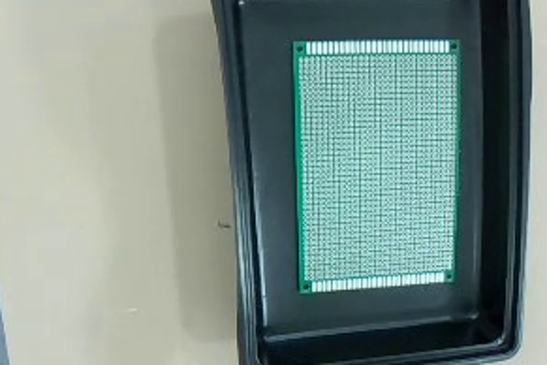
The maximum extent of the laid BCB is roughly 11.9 cm.
